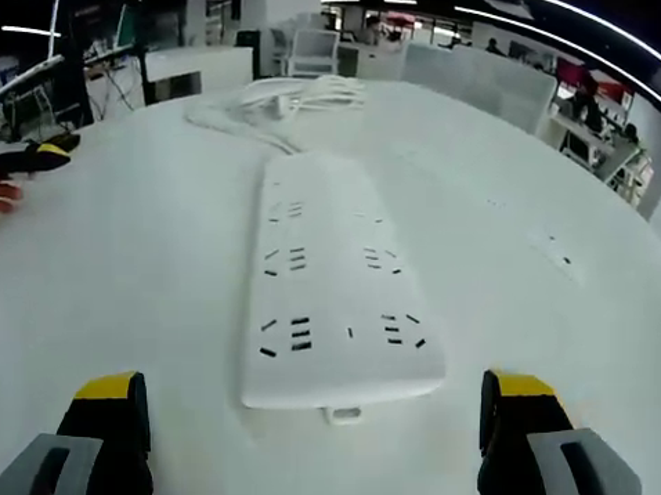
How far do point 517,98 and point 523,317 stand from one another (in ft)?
2.989

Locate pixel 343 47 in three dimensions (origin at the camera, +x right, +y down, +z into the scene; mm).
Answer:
(170, -2149, 2610)

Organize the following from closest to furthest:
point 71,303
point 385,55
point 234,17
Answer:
point 71,303, point 385,55, point 234,17

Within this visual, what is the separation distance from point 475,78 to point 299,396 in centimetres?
117.5

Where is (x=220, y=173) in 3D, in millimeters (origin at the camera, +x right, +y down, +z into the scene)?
(-113, -77, 280)

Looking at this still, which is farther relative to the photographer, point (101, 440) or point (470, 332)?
point (470, 332)

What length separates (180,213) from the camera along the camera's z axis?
0.739ft

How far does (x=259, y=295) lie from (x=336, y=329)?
4.4 cm

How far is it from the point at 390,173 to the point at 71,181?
40.1 cm

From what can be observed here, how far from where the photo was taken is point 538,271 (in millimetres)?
214

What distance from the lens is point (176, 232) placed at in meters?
0.207

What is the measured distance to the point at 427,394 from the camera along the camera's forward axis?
13.3 centimetres

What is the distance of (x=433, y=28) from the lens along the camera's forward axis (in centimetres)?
376.0

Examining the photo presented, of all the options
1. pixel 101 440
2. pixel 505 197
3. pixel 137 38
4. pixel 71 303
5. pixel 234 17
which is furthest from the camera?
pixel 234 17

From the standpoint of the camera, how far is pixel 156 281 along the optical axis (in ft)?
0.557

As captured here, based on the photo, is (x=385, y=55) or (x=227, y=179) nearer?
(x=227, y=179)

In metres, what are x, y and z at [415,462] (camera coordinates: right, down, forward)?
(0.042, 0.101, 0.106)

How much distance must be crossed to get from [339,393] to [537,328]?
0.525ft

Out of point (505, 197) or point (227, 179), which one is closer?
point (227, 179)

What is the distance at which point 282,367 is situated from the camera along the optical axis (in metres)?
0.112

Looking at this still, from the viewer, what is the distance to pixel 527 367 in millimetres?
145

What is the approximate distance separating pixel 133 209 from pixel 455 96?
3.835ft

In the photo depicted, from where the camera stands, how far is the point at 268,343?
12.1 cm
